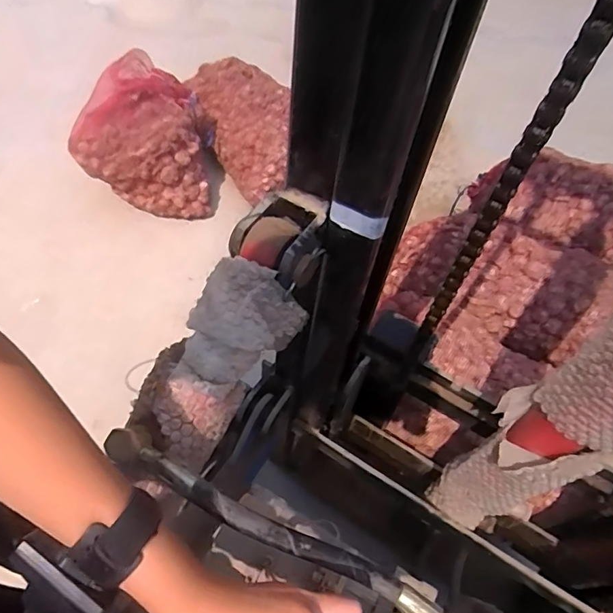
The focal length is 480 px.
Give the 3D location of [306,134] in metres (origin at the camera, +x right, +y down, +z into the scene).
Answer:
(-0.001, -0.133, 0.391)

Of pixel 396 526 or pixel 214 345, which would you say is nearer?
pixel 214 345

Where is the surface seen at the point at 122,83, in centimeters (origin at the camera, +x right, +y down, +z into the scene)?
(-58.1, -69.4, 155.6)

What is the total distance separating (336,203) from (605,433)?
0.32 metres

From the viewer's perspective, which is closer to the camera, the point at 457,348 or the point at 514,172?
the point at 514,172

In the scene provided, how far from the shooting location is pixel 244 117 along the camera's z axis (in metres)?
1.70

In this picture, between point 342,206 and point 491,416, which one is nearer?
point 342,206

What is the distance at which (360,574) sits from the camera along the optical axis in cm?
38.2

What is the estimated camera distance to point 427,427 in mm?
991

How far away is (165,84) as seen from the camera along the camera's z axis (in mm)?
1586

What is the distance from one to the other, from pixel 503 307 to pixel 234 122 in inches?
43.11

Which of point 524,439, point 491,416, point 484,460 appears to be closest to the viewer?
point 524,439

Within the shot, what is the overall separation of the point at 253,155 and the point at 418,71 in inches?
54.11

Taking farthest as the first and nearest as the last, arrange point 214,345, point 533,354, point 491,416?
point 533,354 > point 491,416 > point 214,345

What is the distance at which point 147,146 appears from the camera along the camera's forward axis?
1.48 meters

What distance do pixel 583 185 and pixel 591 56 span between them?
3.887 feet

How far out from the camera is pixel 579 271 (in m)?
1.17

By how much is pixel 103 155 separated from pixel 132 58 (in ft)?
1.08

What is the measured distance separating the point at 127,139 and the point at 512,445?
1.41m

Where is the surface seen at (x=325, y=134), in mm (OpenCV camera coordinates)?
(13, -130, 379)

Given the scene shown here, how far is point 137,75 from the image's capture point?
5.213 feet

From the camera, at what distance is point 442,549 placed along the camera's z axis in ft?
2.96

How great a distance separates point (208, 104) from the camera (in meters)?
1.75
